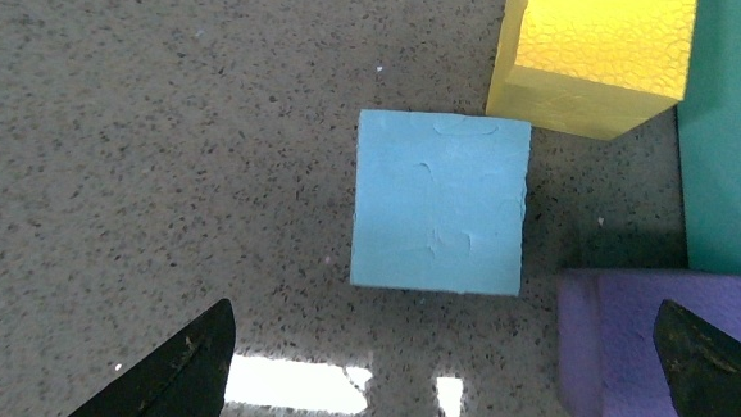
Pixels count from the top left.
Prompt: Let me know whether the block at column 441, row 176 exceeds 20 mm in width.
Response: Yes

Prompt: Give the depth of the block at column 441, row 176 relative to the camera. Give it in mm. No need to be exact. Number only.
Response: 163

